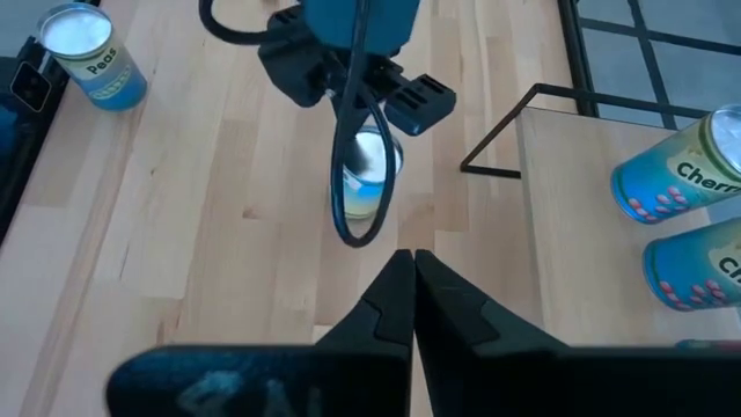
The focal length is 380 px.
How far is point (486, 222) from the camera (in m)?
0.497
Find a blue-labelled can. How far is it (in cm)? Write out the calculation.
Location: (690, 260)
Edges: (691, 232), (698, 308)
Span in pixels = √((698 - 691)² + (308 - 232)²) = 76 px
Actual span ≈ 6.4 cm
Distance = focal length · actual span / span in pixels = 380 · 6.4 / 76 = 32.0 cm
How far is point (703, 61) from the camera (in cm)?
197.2
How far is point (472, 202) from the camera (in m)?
0.504
